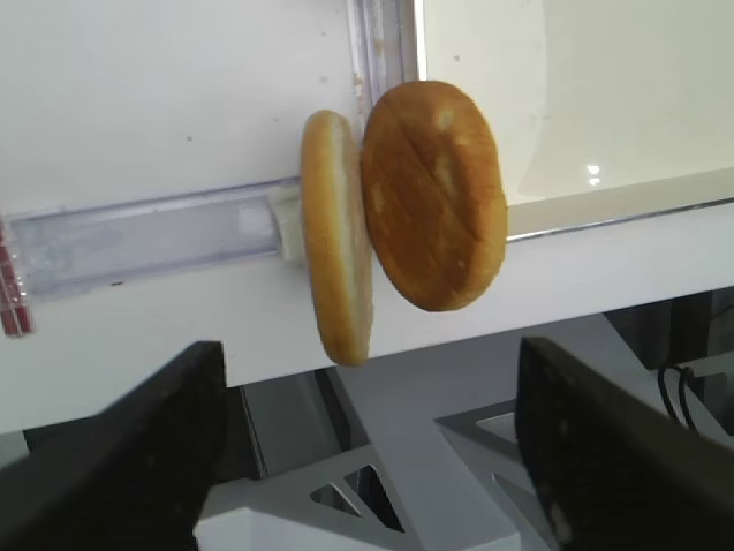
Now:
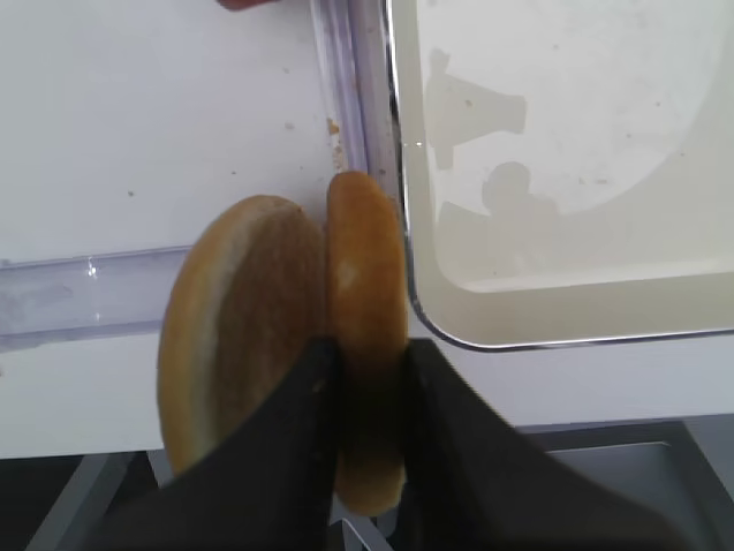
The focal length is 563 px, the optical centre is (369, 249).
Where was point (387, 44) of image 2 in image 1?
[413, 4]
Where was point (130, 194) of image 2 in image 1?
[187, 139]
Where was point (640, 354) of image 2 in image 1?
[581, 260]
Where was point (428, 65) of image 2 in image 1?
[429, 30]
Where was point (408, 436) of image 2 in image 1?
on the gripper
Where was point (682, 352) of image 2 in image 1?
[609, 256]
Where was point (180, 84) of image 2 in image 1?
[238, 43]
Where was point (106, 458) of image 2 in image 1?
hidden
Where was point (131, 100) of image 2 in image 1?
[196, 56]
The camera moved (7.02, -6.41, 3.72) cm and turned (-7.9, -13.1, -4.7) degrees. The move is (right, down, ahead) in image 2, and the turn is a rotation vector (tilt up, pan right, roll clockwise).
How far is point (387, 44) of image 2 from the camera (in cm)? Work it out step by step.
Match in image 1: (413, 4)
Lens distortion: small
Corrected for the turn = (413, 4) rotated by (7.9, 13.1, 4.7) degrees = (583, -100)
Shift in x = 583 − 387 = 196 px
Pixels from centre = 583 − 369 = 214 px
Depth = (focal length × move right − pixels from centre × move ahead) / shift = (563 × 7.02 − 214 × 3.72) / 196 = (3952.26 − 796.08) / 196 = 3156.18 / 196 = 16.1 cm
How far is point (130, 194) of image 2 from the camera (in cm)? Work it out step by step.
Match in image 1: (187, 139)
Lens distortion: small
Corrected for the turn = (187, 139) rotated by (7.9, 13.1, 4.7) degrees = (330, 53)
Shift in x = 330 − 130 = 200 px
Pixels from centre = 330 − 369 = -39 px
Depth = (focal length × move right − pixels from centre × move ahead) / shift = (563 × 7.02 − (-39) × 3.72) / 200 = (3952.26 − (-145.08)) / 200 = 4097.34 / 200 = 20.5 cm
